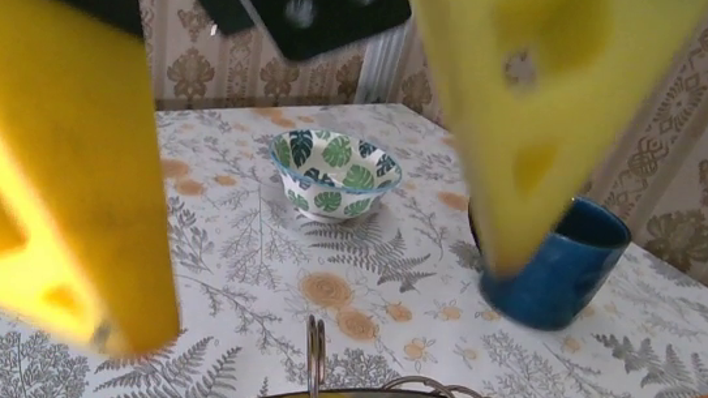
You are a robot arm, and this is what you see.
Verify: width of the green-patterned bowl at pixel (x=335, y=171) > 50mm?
Yes

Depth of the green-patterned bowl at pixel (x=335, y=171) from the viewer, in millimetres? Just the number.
517

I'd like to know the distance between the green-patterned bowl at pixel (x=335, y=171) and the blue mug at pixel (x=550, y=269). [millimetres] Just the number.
229

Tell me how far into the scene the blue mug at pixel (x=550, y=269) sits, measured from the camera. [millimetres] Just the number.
363

